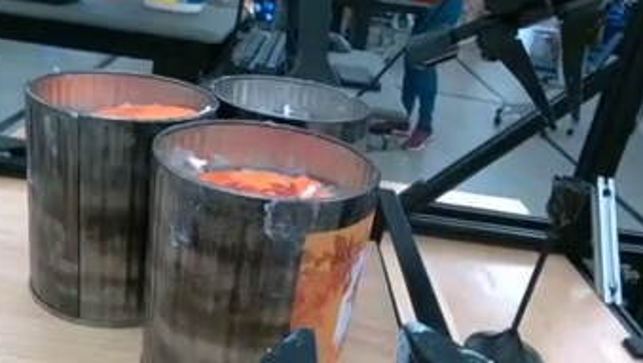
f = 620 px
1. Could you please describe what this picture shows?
Several cylindrical containers stand on a light surface beside black frame bars and gripper parts, with a workspace and part of a person visible in the background.
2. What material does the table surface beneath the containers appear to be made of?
The surface appears to be made of light-coloured wood.
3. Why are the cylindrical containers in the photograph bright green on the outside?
They are not green; they are dark grey.
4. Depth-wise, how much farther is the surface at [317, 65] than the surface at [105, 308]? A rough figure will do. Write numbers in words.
eighteen inches
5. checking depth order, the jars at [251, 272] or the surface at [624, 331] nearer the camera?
the jars at [251, 272]
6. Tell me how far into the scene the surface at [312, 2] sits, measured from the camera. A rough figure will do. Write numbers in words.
twenty-seven inches
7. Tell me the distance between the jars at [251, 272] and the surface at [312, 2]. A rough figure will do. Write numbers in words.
twenty-two inches
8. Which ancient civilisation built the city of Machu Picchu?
The Inca civilisation
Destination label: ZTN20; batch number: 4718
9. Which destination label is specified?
ZTN20
